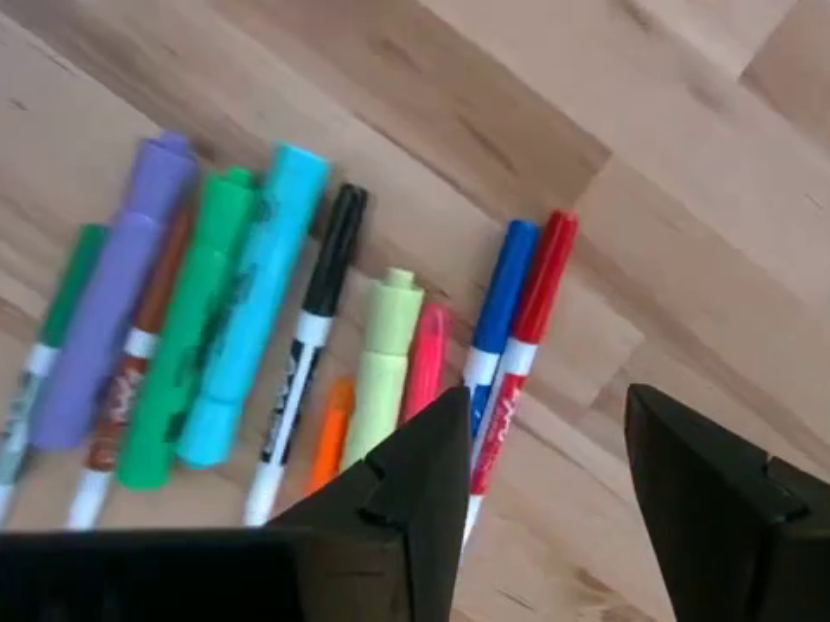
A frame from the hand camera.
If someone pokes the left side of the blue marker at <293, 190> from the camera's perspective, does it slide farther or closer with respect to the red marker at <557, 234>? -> closer
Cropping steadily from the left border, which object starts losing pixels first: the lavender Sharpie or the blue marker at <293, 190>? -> the lavender Sharpie
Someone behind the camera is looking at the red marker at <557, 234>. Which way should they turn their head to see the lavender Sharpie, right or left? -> left
